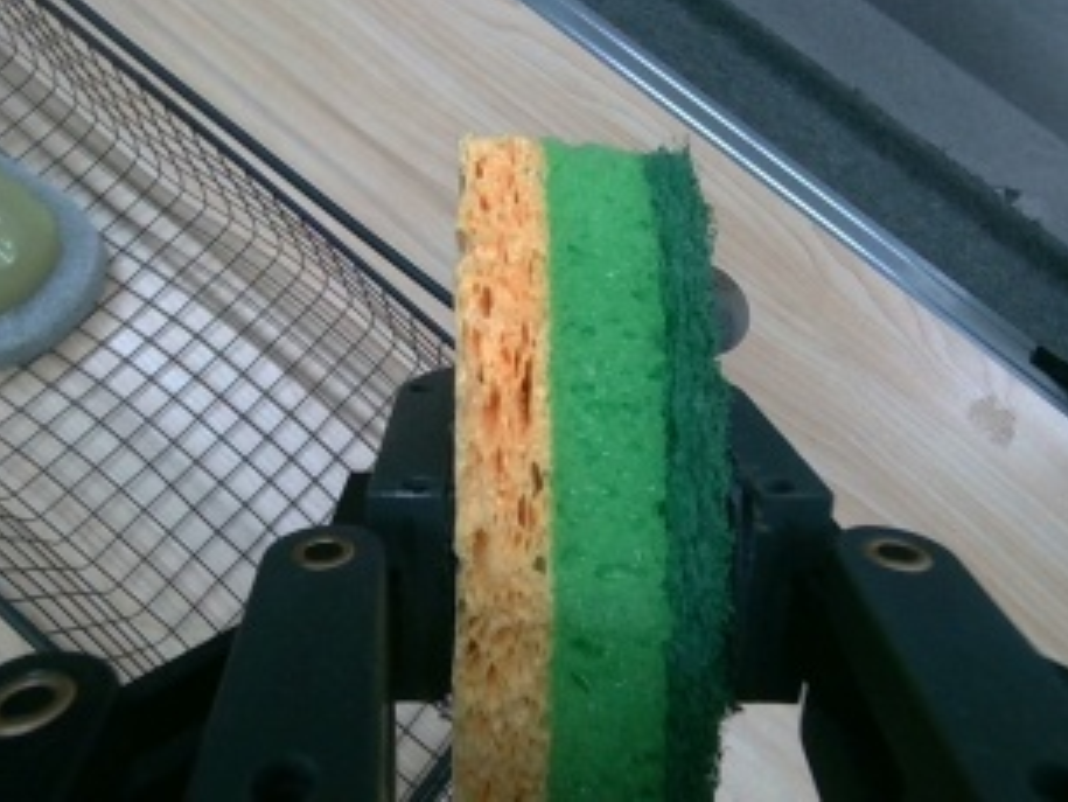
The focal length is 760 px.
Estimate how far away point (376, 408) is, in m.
0.317
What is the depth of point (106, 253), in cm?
30.8
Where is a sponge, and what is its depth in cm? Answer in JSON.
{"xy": [590, 393], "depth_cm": 7.2}
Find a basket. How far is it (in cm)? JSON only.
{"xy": [99, 474], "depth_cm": 29.0}
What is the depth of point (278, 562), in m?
0.070
